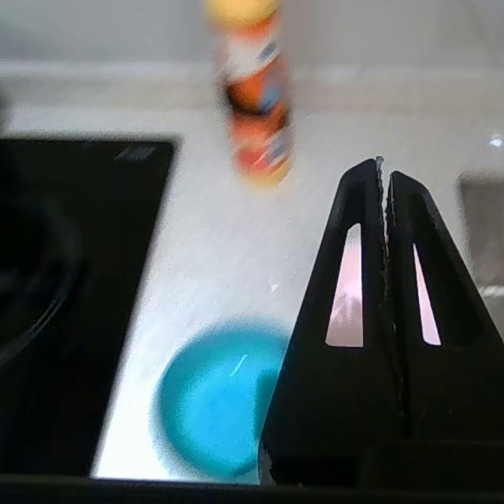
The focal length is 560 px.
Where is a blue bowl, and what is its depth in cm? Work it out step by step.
Location: (218, 399)
Endpoints: (196, 469), (233, 324)
Span in pixels = √((233 − 196)² + (469 − 324)²) = 150 px
Physical span ≈ 10.4 cm
Distance from the camera = focal length × physical span ÷ span in pixels = 560 × 10.4 ÷ 150 = 38.8 cm
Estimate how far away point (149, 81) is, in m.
0.623
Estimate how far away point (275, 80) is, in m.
0.477
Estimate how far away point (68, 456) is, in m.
0.394
